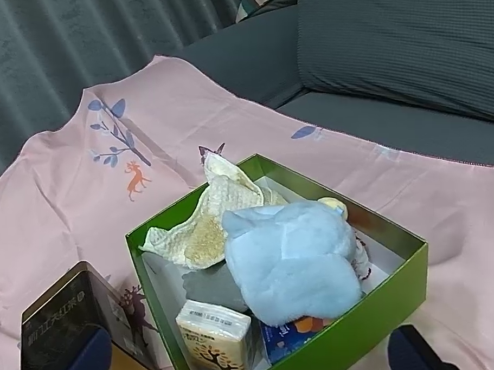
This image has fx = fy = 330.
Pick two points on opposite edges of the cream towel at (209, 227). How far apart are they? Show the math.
True size ≈ 12.8 cm
Endpoints: (184, 266), (245, 173)
Size in pixels = sqrt((245 - 184)^2 + (266 - 173)^2) = 111 px
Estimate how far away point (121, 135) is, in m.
0.617
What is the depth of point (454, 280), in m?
0.257
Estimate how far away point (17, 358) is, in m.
0.403
